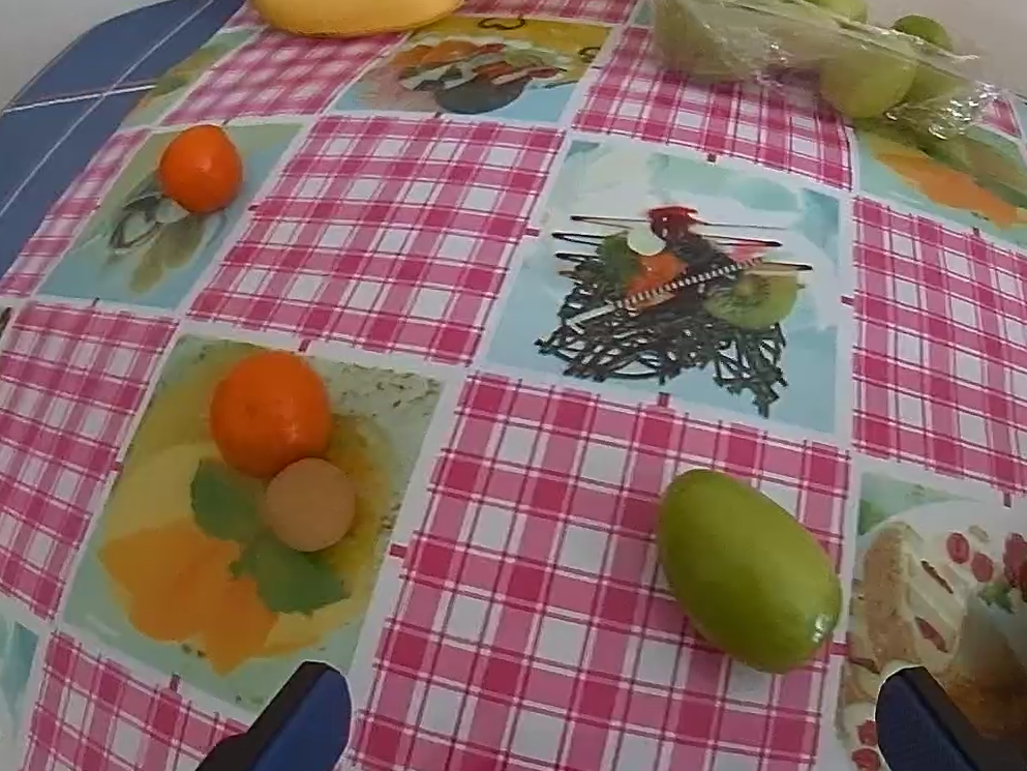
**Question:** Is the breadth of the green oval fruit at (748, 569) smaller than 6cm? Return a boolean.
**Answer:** True

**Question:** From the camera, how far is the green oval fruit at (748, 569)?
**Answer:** 14.3cm.

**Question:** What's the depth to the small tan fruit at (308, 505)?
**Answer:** 15.6cm.

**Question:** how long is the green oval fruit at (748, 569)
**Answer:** 5.4cm.

